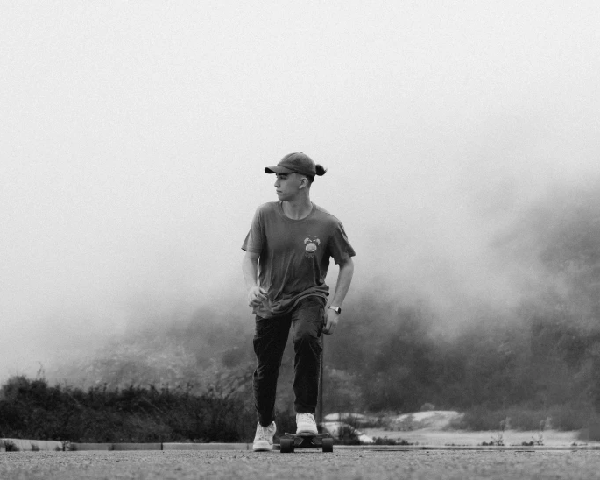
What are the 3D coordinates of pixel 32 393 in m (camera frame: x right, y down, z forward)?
(-4.52, 2.60, 17.62)

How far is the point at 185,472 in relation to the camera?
4282 millimetres

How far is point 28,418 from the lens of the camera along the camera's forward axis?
1478 cm

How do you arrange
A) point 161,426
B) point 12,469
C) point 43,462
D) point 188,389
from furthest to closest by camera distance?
point 188,389
point 161,426
point 43,462
point 12,469

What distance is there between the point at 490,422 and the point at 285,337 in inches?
1069

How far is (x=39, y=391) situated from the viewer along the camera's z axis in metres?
17.8

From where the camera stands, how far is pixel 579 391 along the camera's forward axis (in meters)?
35.6

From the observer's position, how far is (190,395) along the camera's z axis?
61.2ft

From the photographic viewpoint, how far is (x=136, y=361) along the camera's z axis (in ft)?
128

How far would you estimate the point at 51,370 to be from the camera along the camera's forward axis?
3792cm

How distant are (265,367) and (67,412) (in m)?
9.25

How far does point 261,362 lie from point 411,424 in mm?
28263

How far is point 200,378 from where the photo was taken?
38.8 m

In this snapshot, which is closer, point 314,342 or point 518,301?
point 314,342

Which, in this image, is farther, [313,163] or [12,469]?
[313,163]

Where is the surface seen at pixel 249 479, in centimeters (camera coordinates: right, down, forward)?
(-19, 88, 383)

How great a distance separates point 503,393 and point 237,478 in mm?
34823

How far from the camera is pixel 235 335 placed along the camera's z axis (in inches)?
1594

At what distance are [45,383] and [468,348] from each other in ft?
83.4

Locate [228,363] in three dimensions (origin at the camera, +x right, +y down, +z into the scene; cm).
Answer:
(-272, 465, 3939)

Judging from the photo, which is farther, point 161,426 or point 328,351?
point 328,351

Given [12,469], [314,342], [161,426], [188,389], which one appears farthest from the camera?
[188,389]

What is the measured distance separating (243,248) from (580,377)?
30.9 m
